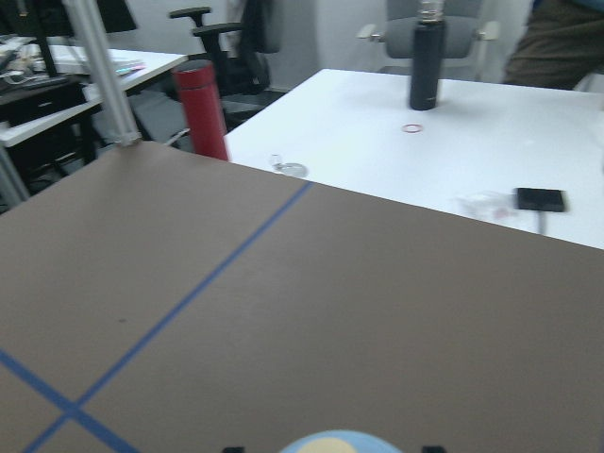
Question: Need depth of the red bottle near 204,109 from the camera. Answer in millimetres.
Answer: 713 millimetres

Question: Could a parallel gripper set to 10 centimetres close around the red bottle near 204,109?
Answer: yes

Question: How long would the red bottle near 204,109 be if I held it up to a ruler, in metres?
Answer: 0.16 metres

